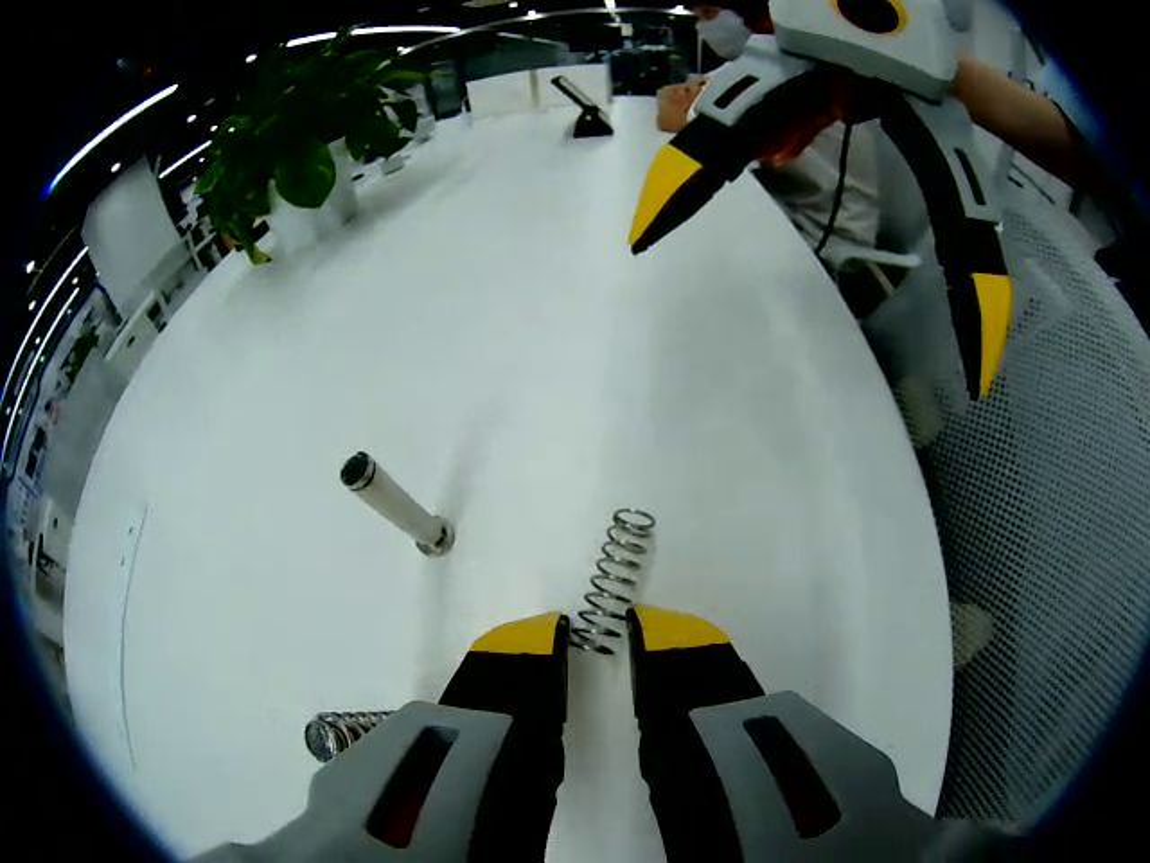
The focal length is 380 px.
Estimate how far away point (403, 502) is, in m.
0.113
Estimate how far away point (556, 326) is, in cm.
21.0
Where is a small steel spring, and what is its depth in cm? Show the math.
Location: (611, 572)
Edges: (593, 573), (639, 590)
Span in pixels = √((639 - 593)² + (590 - 573)²) = 49 px
Physical span ≈ 1.8 cm
Distance from the camera = focal length × physical span / span in pixels = 380 × 1.8 / 49 = 14.0 cm
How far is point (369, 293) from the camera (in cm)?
25.9
